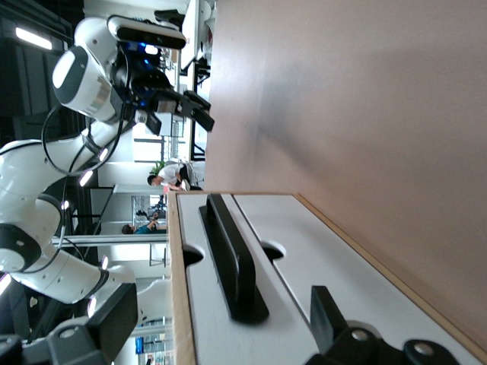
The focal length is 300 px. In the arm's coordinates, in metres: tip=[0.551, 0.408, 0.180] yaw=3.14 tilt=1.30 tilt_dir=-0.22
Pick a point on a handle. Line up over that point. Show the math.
Handle: pixel (233, 289)
Spot straight below the gripper: (469, 267)
Error right in the image ≈ -0.055 m
Error up in the image ≈ -0.014 m
Image right, in the arm's axes = (cos(yaw), sin(yaw)) = (cos(3.14), sin(3.14)) = (-1.000, 0.002)
Image up, in the arm's axes = (-sin(yaw), cos(yaw)) = (-0.002, -1.000)
Move = error right · image right + error up · image up = -0.055 · (-1.000, 0.002) + (-0.014) · (-0.002, -1.000) = (0.055, 0.014) m
Goal = tip + move = (0.551, 0.408) + (0.055, 0.014) = (0.606, 0.422) m
Distance to move = √(0.055² + 0.014²) = 0.057 m
Already lined up (within 0.02 m)? 0.057 ≥ 0.02, so no
